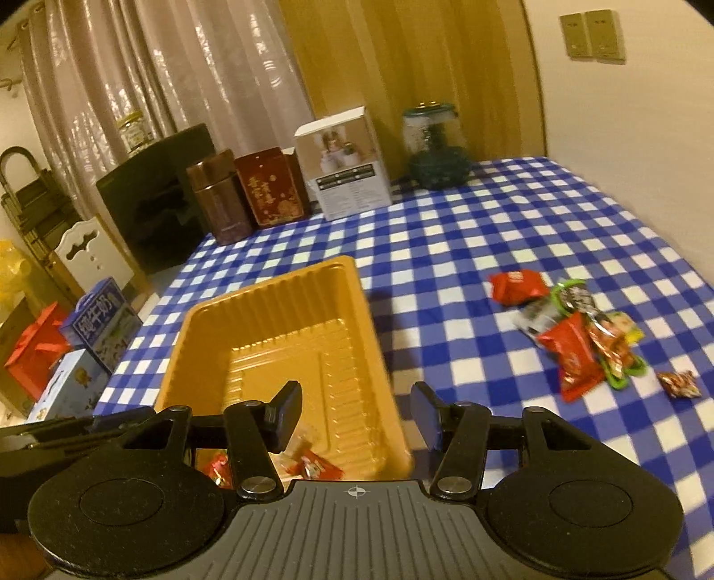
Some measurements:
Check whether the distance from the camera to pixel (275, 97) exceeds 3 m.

No.

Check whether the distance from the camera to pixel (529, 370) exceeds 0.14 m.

Yes.

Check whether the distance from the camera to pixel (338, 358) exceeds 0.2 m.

Yes.

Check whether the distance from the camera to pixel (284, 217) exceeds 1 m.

No.

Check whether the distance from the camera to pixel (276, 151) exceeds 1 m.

No.

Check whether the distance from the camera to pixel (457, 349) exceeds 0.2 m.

Yes.

